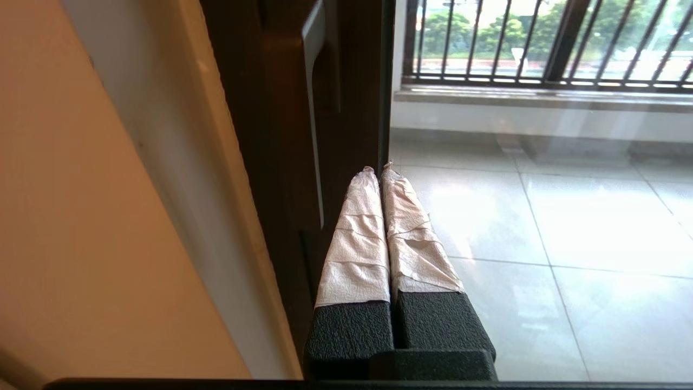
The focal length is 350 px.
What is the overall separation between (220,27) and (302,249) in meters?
0.183

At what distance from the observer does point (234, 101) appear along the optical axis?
217 millimetres

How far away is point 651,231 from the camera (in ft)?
4.915

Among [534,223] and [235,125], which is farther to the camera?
[534,223]

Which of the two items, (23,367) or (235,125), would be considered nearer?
(235,125)

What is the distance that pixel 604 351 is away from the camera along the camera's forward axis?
111.7 centimetres

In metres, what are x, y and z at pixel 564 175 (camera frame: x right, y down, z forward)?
(1.106, -0.123, 1.777)

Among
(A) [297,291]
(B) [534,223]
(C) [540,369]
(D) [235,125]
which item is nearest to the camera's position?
(D) [235,125]

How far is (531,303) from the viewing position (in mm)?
1261

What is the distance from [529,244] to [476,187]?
1.278 feet

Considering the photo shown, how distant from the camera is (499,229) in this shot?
1.546m

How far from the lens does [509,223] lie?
61.87 inches

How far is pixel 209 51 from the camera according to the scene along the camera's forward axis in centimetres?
19.8

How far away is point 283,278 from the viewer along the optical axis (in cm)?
33.6

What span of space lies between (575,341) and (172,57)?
1.389m

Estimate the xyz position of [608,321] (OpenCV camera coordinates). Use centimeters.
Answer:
(89.7, 41.4, 119.4)

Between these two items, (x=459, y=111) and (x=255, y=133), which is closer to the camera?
(x=255, y=133)

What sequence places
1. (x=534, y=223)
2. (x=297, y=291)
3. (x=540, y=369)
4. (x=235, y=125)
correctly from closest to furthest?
(x=235, y=125) → (x=297, y=291) → (x=540, y=369) → (x=534, y=223)

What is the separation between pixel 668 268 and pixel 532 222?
1.616 ft

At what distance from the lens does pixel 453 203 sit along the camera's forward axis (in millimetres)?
1679

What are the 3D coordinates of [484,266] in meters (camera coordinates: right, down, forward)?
(0.548, 0.264, 1.394)

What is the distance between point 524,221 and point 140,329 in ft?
5.308

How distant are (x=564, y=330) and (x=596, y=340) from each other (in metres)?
0.091
